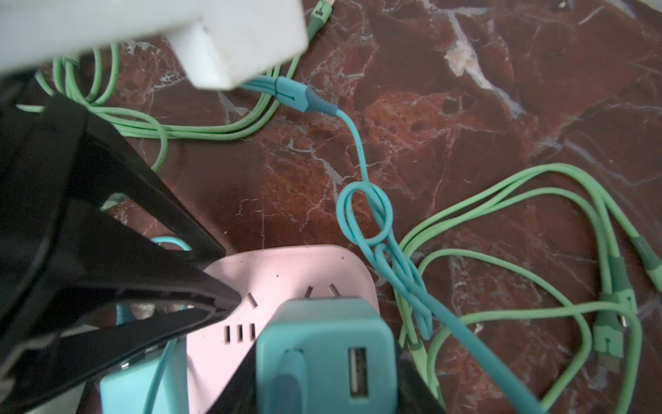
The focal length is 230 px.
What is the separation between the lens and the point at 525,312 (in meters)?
0.140

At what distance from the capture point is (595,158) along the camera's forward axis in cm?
15.0

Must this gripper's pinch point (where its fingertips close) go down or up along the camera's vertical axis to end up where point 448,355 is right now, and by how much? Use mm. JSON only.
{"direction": "down", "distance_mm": 32}

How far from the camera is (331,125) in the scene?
159mm

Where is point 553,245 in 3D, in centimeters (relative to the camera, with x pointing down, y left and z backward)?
(2.2, -14.4, -14.5)

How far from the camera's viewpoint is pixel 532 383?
136 millimetres

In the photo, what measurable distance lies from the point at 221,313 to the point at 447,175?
0.151 meters

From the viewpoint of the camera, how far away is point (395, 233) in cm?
14.9

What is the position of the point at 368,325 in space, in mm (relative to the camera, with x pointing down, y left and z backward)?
(32, -13, -68)

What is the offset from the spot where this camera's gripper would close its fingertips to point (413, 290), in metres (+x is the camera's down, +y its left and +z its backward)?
(-0.016, -0.042, -0.012)

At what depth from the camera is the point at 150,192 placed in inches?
3.70

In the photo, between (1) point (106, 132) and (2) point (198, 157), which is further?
(2) point (198, 157)

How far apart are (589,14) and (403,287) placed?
224mm

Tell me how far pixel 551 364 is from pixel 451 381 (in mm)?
60

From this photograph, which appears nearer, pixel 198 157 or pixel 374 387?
pixel 374 387

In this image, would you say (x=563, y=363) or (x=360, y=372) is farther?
(x=563, y=363)

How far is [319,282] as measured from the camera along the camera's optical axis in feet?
0.378

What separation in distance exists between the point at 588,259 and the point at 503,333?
68mm

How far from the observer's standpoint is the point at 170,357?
120 mm

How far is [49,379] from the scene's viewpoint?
0.229 ft

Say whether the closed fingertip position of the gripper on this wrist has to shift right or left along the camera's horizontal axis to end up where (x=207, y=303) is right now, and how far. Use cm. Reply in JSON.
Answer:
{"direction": "left", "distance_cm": 4.6}

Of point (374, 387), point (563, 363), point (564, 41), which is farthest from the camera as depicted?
point (564, 41)

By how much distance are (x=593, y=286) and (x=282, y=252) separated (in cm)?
18.8

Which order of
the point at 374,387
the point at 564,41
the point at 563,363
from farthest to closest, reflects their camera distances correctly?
the point at 564,41 > the point at 563,363 > the point at 374,387

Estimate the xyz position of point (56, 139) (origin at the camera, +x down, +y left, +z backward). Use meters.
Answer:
(-0.018, 0.074, -0.064)

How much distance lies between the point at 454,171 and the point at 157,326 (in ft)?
0.579

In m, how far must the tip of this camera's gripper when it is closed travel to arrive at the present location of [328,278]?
0.028
